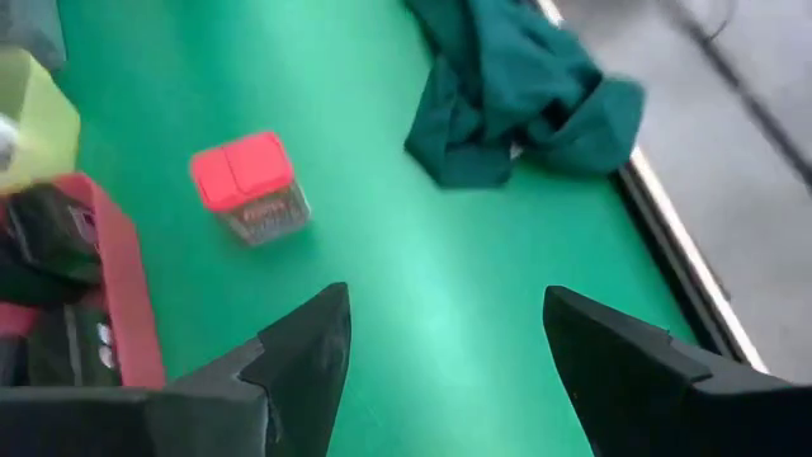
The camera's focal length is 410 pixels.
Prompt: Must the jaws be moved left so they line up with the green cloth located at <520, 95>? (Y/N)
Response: N

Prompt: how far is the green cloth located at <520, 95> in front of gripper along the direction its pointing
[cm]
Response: 28.2 cm

